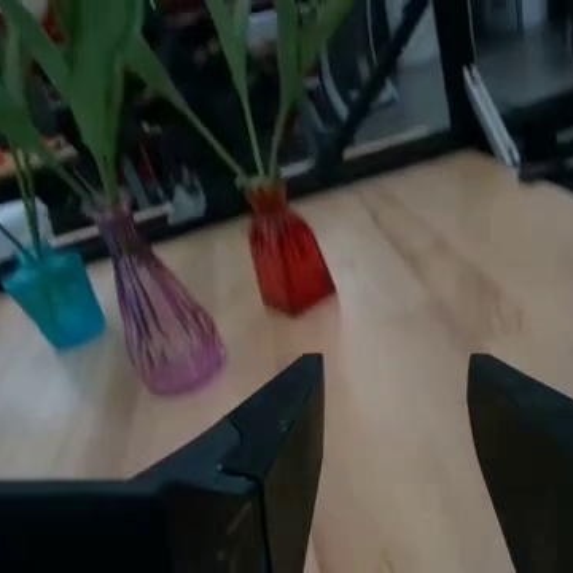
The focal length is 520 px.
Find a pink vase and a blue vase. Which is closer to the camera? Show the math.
Pink vase: pixel (174, 343), depth ~ 38.6 cm
Blue vase: pixel (46, 285), depth ~ 47.4 cm
Depths: 38.6 < 47.4
Closer: pink vase
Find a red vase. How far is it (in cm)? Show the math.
Position in the image: (292, 269)
Edge pixels: (263, 187), (304, 310)
Apparent size = sqrt((304 - 263)**2 + (310 - 187)**2) = 130 px
Real size ~ 10.7 cm
Depth = focal length * real size / apparent size = 520 * 10.7 / 130 = 42.8 cm
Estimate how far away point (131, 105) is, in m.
0.496
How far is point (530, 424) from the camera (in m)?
0.077
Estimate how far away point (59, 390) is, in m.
0.433
